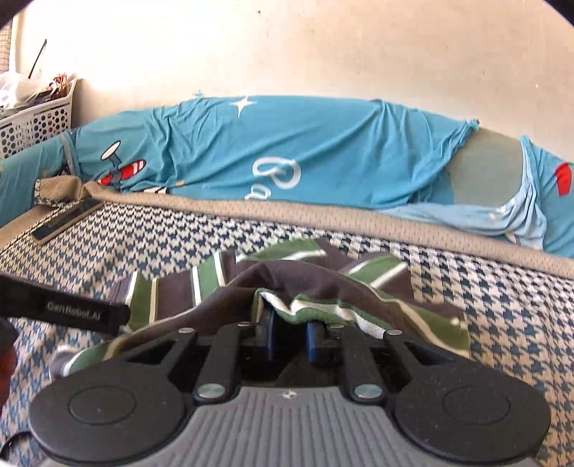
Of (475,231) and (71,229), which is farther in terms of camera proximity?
(71,229)

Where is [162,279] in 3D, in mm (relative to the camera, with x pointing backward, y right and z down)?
(-258, -134, 31)

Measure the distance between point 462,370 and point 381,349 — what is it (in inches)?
1.17

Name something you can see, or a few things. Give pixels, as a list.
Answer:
- striped shirt (322, 283)

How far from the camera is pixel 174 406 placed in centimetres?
4.7

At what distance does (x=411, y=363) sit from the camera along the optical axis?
65mm

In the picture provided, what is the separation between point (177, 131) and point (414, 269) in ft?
1.389

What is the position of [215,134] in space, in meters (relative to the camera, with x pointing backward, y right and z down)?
(-0.385, -0.117, -0.182)

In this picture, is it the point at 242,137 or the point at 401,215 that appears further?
the point at 242,137

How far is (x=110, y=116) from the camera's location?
1.510 feet

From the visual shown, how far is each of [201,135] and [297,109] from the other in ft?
0.537

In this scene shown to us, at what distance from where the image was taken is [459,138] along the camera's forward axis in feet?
0.935

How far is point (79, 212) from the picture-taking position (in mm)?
391

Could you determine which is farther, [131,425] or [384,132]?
[384,132]

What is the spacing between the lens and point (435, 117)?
0.302m

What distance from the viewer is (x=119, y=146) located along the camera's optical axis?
17.64 inches

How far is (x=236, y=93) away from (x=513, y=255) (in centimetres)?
52.7

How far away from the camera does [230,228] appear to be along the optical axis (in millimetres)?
351
